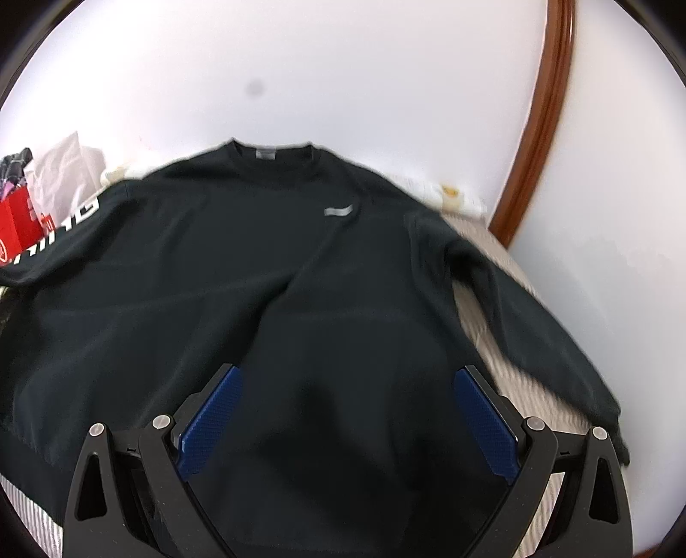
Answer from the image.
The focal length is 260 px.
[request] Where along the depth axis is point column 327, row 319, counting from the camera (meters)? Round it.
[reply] 0.21 meters
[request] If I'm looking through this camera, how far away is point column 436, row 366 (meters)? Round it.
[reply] 0.19 meters
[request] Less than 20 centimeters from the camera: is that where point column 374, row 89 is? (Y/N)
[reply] N
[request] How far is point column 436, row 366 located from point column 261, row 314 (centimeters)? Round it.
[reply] 14 centimeters
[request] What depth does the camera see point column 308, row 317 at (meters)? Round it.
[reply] 0.21 meters
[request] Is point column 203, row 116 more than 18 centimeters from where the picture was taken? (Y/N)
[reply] Y
